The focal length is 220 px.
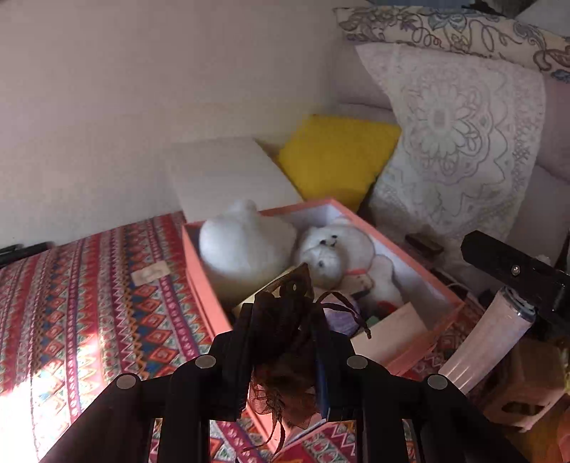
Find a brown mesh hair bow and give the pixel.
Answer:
(285, 342)

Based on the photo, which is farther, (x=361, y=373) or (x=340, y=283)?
(x=340, y=283)

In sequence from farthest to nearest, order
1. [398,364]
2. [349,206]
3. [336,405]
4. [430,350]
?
1. [349,206]
2. [430,350]
3. [398,364]
4. [336,405]

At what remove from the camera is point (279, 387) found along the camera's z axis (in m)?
0.086

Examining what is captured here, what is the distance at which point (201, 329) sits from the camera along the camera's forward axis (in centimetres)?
33.8

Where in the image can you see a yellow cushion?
(335,160)

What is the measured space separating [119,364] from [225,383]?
34.4cm

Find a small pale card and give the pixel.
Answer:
[150, 272]

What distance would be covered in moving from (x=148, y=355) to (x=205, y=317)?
0.122m

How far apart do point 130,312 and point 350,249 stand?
1.419 feet

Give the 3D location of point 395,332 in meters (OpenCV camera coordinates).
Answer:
(0.133, 0.112, 0.226)

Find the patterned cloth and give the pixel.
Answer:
(89,303)

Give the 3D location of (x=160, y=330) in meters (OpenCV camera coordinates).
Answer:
(-0.213, 0.161, 0.324)

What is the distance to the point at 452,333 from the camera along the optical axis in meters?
0.339

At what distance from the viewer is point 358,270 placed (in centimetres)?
36.5

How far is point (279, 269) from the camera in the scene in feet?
1.159

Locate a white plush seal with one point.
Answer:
[246,246]

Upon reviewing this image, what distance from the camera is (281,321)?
3.88 inches

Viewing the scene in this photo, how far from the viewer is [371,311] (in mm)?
309

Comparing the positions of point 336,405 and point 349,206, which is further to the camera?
point 349,206

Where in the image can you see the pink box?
[207, 285]

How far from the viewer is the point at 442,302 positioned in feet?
0.936
